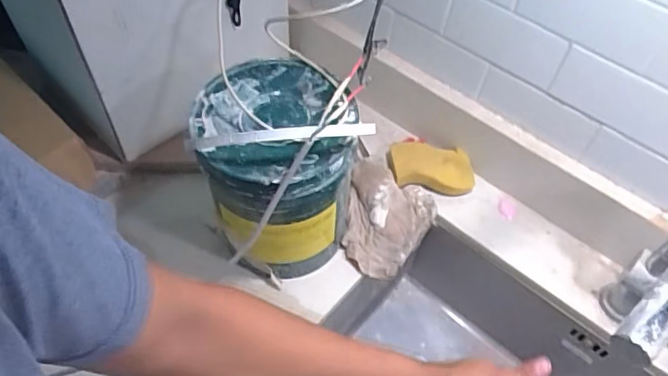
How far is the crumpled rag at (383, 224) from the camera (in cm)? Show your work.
Opposite edges: (422, 188), (359, 271)
Physical span ≈ 14.2 cm
Span in pixels = √((422 - 359)² + (271 - 188)²) = 104 px
Focal length ≈ 520 px
Distance = focal length · physical span / span in pixels = 520 · 14.2 / 104 = 71.0 cm
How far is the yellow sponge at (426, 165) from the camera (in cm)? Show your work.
Opposite edges: (387, 160), (474, 176)
Physical span ≈ 12.8 cm
Span in pixels = √((474 - 387)² + (176 - 160)²) = 88 px
Distance = focal length · physical span / span in pixels = 520 · 12.8 / 88 = 75.6 cm
